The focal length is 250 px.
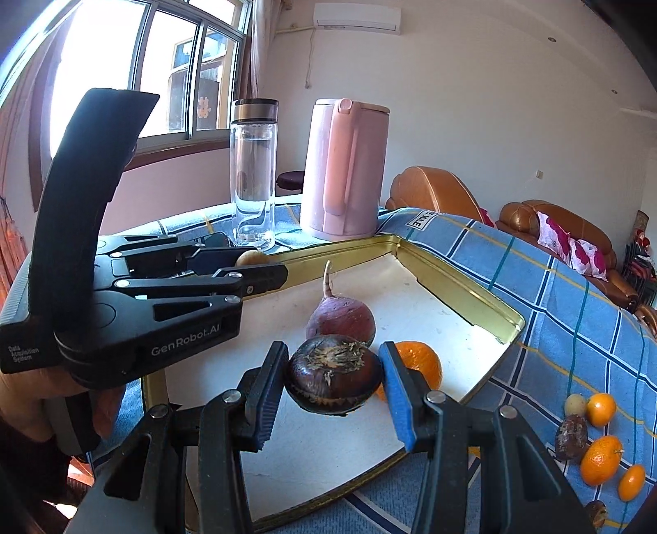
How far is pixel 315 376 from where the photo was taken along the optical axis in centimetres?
9.6

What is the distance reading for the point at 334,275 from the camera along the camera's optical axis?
0.29m

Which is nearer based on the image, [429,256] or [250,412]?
[250,412]

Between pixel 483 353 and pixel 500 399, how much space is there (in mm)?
52

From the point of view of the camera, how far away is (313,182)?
1.227 feet

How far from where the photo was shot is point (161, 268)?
13.4 centimetres

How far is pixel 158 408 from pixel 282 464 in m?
0.09

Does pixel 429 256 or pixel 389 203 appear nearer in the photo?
pixel 429 256

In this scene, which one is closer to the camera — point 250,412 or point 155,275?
point 250,412

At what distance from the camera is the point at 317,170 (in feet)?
1.18

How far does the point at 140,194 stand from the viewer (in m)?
0.96

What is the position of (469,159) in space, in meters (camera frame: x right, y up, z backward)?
(1.351, 1.198, -1.979)

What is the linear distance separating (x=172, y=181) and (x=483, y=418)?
1.57 m

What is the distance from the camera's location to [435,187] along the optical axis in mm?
1161

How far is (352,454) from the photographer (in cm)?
12.7

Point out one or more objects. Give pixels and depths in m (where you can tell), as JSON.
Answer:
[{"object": "tray", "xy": [452, 284], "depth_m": 0.253}, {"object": "mandarin", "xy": [419, 366]}, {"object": "yellow-brown fruit", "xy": [251, 258], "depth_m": 0.165}, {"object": "purple root vegetable", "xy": [341, 316], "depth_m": 0.168}, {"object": "dark chestnut", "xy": [334, 376], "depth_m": 0.095}]

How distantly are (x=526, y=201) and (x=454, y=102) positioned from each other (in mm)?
1268

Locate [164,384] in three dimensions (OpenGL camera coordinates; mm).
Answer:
(-121, -74, -144)
